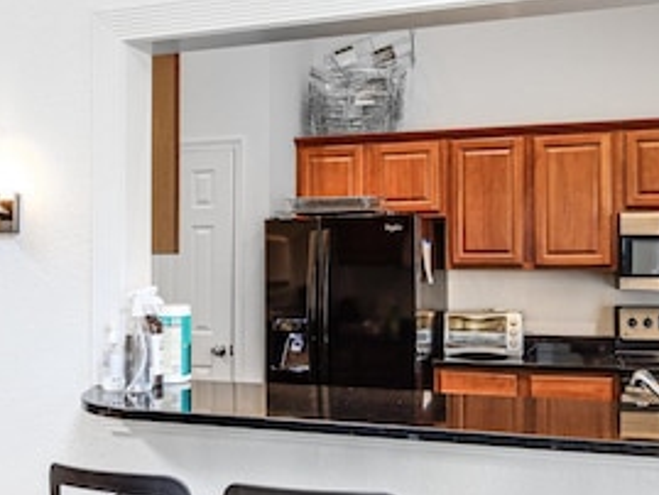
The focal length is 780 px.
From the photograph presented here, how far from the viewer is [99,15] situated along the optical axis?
84.0 inches

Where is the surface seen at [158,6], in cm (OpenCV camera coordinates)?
(-45, -63, 208)

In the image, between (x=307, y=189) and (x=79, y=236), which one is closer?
(x=79, y=236)

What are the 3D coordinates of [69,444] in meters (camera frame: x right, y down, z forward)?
(-0.70, 0.54, 2.12)

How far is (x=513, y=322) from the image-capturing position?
13.8ft

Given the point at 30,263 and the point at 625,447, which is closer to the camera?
the point at 625,447

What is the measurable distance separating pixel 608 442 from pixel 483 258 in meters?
2.89

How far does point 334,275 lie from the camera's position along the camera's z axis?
4049mm

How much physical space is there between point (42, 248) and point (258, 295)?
2.42 m

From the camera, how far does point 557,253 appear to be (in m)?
4.22

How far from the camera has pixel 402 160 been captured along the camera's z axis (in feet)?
14.7

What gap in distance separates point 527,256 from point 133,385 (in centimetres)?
278

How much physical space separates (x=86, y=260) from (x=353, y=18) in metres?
0.94

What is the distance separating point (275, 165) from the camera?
4.63 metres

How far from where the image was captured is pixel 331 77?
4.73m

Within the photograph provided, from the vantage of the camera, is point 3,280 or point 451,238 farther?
point 451,238

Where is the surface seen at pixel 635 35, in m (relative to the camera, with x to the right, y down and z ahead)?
(1.75, -1.20, 4.49)

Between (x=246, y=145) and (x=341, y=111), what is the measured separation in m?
0.60

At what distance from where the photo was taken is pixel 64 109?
7.10 feet

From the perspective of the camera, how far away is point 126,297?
84.0 inches

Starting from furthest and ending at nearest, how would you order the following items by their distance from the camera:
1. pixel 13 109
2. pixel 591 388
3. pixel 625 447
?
1. pixel 591 388
2. pixel 13 109
3. pixel 625 447

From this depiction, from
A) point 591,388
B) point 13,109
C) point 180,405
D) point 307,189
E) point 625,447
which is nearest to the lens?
point 625,447

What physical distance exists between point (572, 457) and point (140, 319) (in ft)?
3.72
